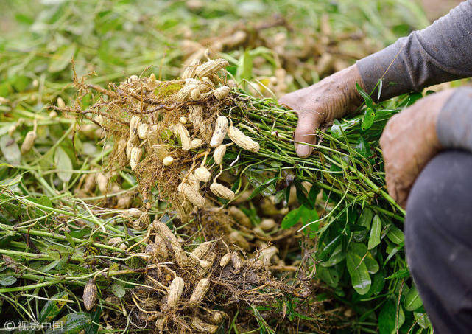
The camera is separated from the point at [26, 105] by eighty-two centimetres.
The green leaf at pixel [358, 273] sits sixty-two centimetres from the camera.
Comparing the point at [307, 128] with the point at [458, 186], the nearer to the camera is the point at [458, 186].
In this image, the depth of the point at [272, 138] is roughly sixty centimetres.
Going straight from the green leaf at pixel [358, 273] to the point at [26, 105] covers fifty-five centimetres.
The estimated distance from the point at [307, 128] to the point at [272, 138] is four centimetres.
